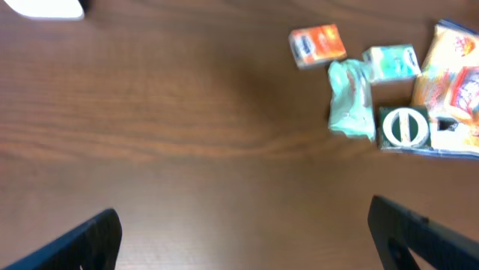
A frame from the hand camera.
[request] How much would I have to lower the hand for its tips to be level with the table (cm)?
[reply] around 25cm
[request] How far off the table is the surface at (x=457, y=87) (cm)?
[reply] around 5cm
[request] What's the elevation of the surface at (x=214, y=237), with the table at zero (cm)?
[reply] around 0cm
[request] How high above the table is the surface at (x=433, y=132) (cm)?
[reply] around 3cm
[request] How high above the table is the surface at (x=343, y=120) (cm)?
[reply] around 3cm
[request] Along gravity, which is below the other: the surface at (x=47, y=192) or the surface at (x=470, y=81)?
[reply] the surface at (x=47, y=192)
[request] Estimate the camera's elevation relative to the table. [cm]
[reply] around 35cm
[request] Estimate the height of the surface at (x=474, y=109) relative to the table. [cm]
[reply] around 5cm
